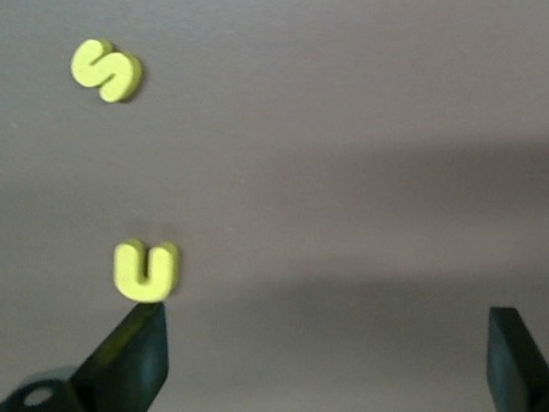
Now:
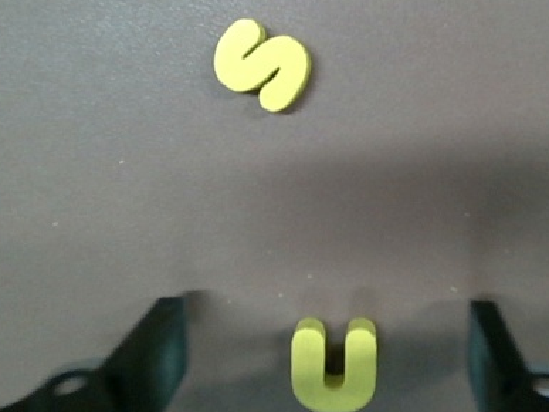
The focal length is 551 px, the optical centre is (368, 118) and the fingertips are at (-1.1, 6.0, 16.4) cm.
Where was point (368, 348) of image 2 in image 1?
[165, 259]
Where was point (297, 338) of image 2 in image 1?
[118, 251]
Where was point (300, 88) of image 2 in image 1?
[128, 88]
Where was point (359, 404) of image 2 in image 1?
[161, 293]
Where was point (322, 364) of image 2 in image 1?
[136, 268]
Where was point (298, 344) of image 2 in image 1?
[119, 255]
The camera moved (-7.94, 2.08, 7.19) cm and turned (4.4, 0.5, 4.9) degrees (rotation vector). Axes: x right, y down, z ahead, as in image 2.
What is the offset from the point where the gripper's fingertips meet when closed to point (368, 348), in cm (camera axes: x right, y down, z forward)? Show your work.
Same point in image 1: (165, 259)
Lens distortion: small
With the camera's turn undone = (165, 259) rotated by (-4.4, -0.5, -4.9) degrees = (169, 323)
Parallax in x = 169 − 368 = -199 px
Pixels from centre = 169 − 368 = -199 px
Depth = (focal length × move right − pixels from centre × move ahead) / parallax = (551 × (-7.94) − (-199) × 7.19) / (-199) = (-4374.94 − (-1430.81)) / (-199) = -2944.13 / (-199) = 14.8 cm
Right of the camera = (x − centre x) × depth / focal length = (368 − 368) × 14.8 / 551 = 0.0 cm
Down from the camera = (y − centre y) × depth / focal length = (348 − 118) × 14.8 / 551 = 6.2 cm
From the fingertips = (right, down, depth) − fingertips = (0.0, 6.2, 14.8) − (-1.1, 6.0, 16.4) = (1.1, 0.2, -1.6) cm
Between the fingers? yes
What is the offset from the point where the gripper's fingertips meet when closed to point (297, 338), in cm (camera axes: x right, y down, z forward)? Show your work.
Same point in image 1: (118, 251)
Lens distortion: small
With the camera's turn undone = (118, 251) rotated by (-4.4, -0.5, -4.9) degrees = (121, 319)
Parallax in x = 121 − 297 = -176 px
Pixels from centre = 121 − 368 = -247 px
Depth = (focal length × move right − pixels from centre × move ahead) / parallax = (551 × (-7.94) − (-247) × 7.19) / (-176) = (-4374.94 − (-1775.93)) / (-176) = -2599.01 / (-176) = 14.8 cm
Right of the camera = (x − centre x) × depth / focal length = (297 − 368) × 14.8 / 551 = -1.9 cm
Down from the camera = (y − centre y) × depth / focal length = (338 − 118) × 14.8 / 551 = 5.9 cm
From the fingertips = (right, down, depth) − fingertips = (-1.9, 5.9, 14.8) − (-1.1, 6.0, 16.4) = (-0.8, -0.1, -1.6) cm
Between the fingers? yes
